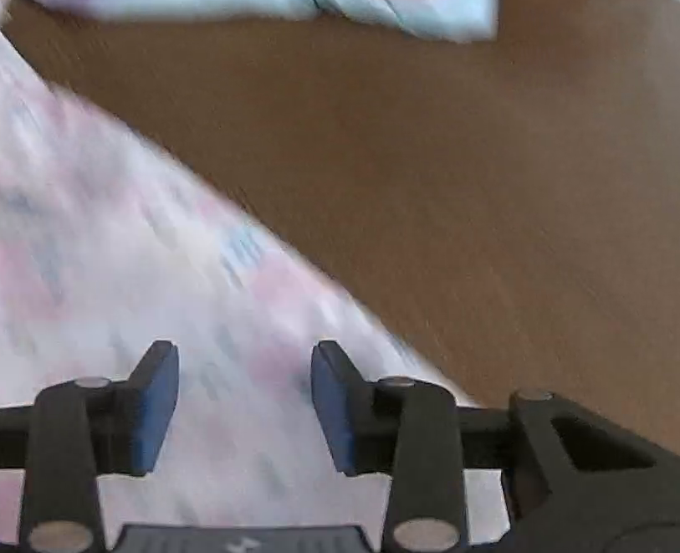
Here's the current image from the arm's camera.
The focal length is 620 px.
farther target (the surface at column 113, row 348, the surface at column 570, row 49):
The surface at column 570, row 49
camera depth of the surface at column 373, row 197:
24 cm
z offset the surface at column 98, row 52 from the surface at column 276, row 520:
14 cm
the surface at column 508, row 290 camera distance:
22 cm
